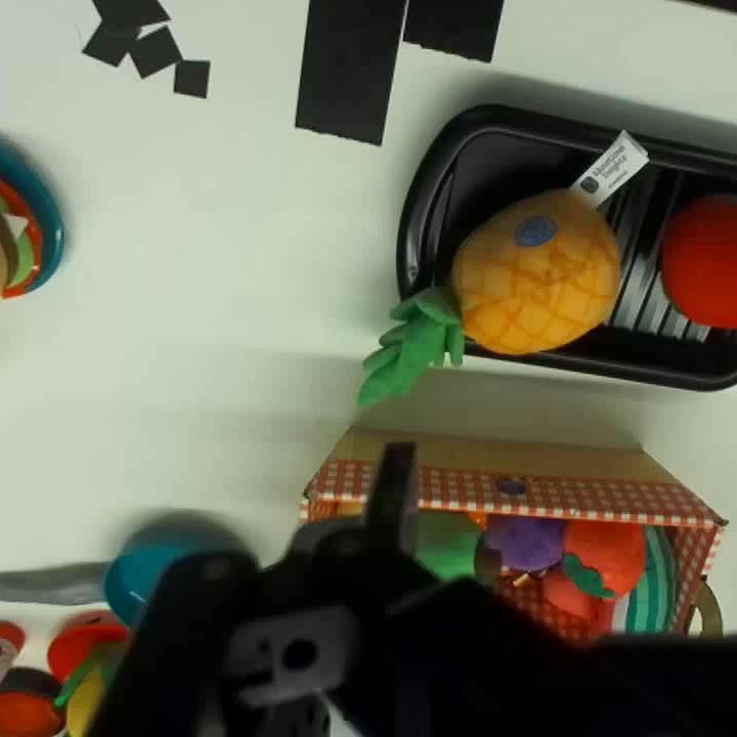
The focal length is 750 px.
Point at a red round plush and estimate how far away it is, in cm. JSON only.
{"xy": [733, 264], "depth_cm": 41.2}
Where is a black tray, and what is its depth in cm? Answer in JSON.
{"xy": [704, 379], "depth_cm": 50.1}
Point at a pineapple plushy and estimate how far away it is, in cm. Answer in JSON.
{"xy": [540, 271], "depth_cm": 40.5}
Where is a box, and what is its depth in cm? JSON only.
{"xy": [570, 496], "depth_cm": 47.6}
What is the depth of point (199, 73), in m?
0.415
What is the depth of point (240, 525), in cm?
59.2
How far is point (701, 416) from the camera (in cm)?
55.6
